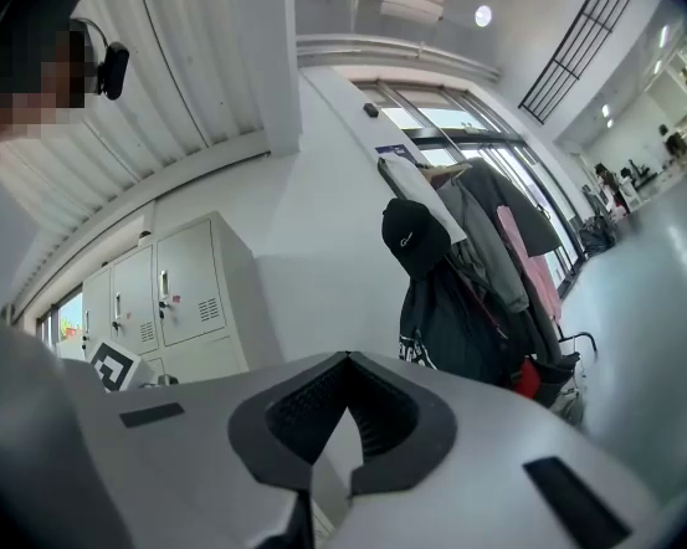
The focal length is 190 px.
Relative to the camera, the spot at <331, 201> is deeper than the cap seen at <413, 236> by 29.1 inches.
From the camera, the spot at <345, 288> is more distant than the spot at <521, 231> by 20.7 inches.
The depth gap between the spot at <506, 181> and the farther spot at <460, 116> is 78.6 inches.
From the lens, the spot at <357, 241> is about 45.5 inches away.
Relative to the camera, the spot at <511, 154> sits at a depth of 90.6 inches.
